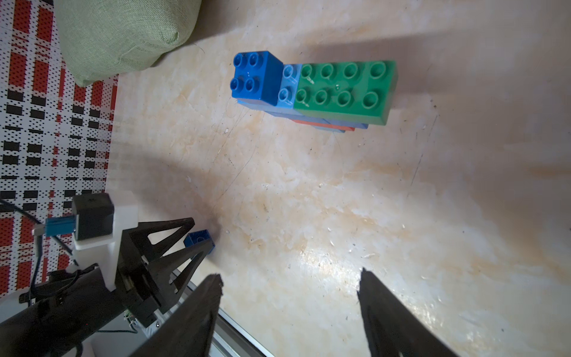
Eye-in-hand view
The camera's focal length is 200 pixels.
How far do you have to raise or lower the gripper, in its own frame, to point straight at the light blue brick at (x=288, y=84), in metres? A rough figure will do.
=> Up by 0.08 meters
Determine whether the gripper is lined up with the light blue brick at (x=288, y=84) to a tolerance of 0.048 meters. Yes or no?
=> No
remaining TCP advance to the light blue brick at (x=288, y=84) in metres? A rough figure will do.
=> 0.10 meters
